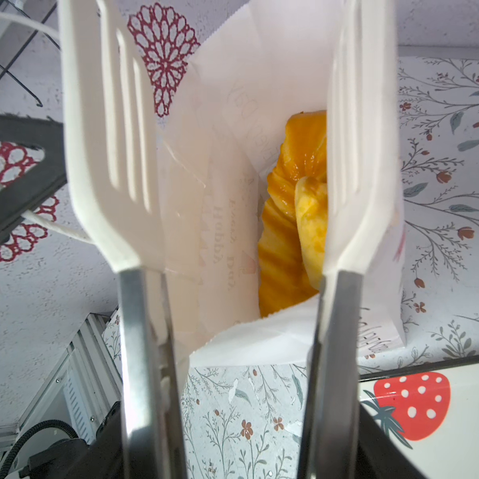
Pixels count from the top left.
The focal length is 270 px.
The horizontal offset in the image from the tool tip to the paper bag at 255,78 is 14 mm right.
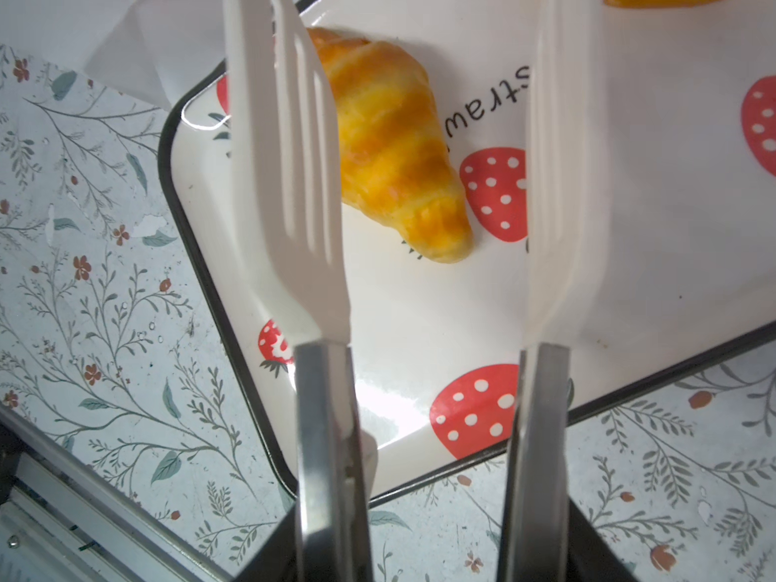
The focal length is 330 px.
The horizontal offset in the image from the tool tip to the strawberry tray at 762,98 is 158 mm right.
